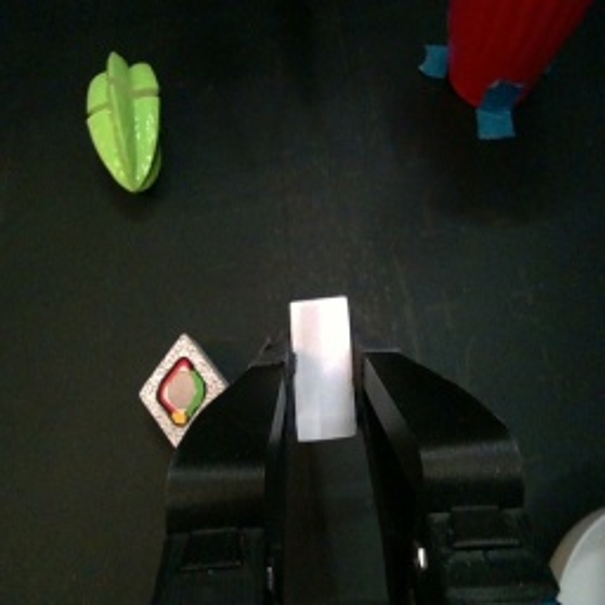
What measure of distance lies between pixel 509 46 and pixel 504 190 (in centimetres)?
7.1

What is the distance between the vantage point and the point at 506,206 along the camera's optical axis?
25.7 cm

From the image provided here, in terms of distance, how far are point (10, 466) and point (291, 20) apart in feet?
1.051

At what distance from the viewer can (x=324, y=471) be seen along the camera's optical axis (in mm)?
214

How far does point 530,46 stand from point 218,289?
0.735 ft

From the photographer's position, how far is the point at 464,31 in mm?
237

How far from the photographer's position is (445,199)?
261 mm

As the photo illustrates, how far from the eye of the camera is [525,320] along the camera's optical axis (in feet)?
0.765

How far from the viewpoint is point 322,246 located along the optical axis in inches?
10.00

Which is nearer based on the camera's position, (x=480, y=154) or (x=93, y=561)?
(x=93, y=561)

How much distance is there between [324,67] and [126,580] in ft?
0.983

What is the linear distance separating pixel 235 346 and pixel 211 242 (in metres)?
0.061

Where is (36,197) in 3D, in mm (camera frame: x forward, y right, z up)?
(280, -204, 59)

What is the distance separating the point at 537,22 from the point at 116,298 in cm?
28.8

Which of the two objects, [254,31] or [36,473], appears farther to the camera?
[254,31]

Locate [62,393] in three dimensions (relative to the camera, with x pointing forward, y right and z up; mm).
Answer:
(235, -154, -44)

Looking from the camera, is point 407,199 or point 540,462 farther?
point 407,199

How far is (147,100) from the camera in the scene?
0.866ft

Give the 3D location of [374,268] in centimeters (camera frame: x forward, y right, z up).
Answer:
(24.8, 4.7, 1.6)

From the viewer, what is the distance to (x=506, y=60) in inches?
9.16

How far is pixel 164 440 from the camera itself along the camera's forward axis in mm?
224
